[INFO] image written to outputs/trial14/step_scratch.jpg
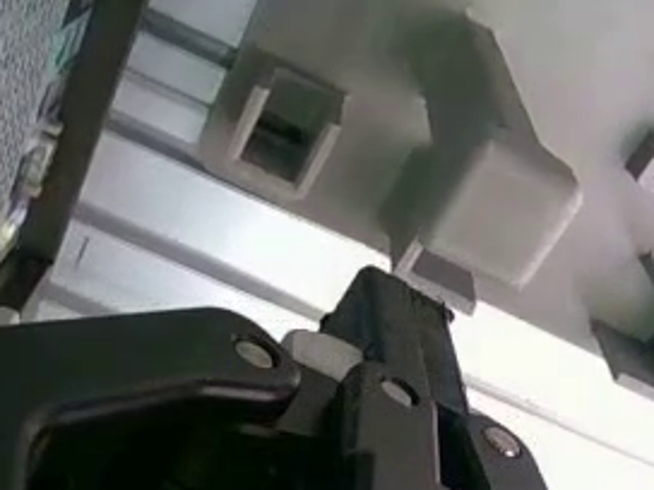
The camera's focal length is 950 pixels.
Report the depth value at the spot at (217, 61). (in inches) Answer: About 13.7 in.
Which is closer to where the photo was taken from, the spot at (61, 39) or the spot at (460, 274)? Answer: The spot at (61, 39) is the nearer one.
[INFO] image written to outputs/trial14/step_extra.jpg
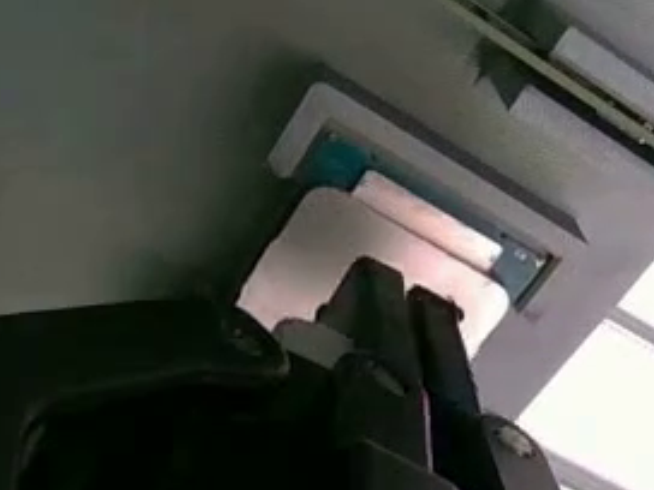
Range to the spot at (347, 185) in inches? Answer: Close to 6.5 in.
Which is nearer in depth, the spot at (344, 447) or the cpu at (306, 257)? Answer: I'd say the spot at (344, 447).
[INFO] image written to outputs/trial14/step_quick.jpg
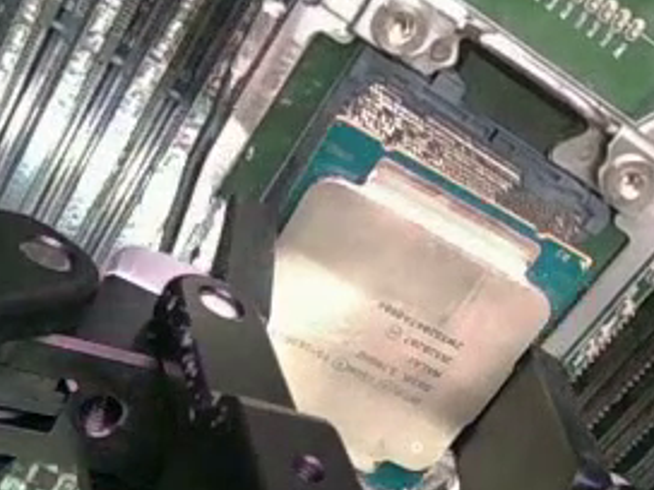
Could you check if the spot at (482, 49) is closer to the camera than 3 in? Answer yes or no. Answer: no
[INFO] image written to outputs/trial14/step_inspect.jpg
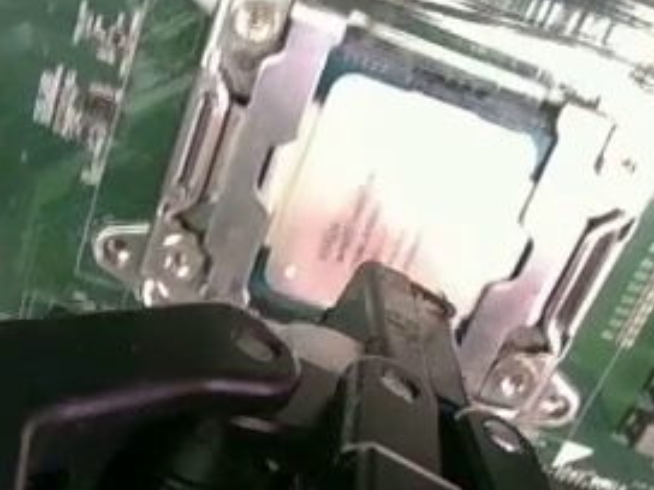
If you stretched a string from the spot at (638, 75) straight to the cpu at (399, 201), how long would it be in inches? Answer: About 1.9 in, straight-line.
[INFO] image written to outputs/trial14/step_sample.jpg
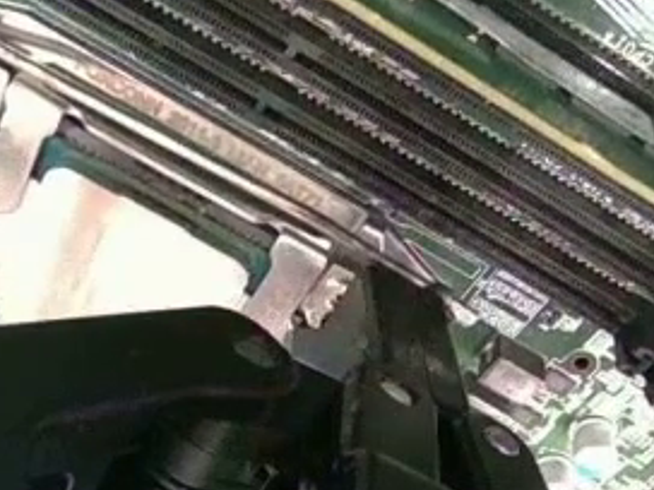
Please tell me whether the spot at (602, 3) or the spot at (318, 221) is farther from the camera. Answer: Probably the spot at (318, 221).
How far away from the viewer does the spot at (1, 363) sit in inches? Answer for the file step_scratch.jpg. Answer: Around 3.5 in.
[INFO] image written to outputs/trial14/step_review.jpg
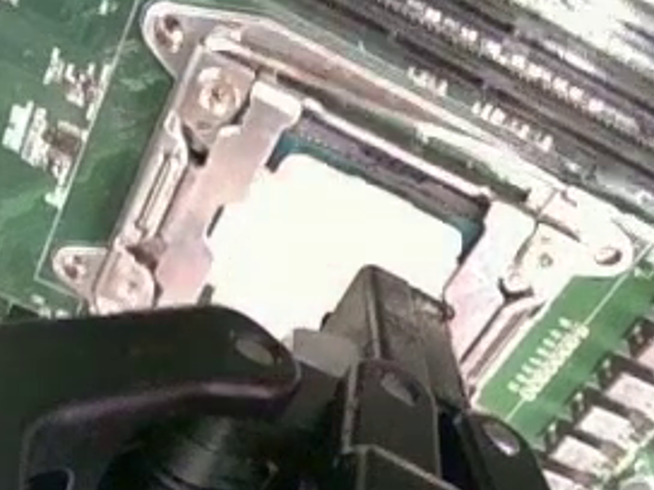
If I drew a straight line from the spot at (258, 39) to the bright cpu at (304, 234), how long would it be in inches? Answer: Just about 1.5 in.
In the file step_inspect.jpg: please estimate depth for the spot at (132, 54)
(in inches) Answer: That's 7.0 in.
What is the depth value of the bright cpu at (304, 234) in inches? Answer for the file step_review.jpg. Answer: I'd estimate 7.4 in.
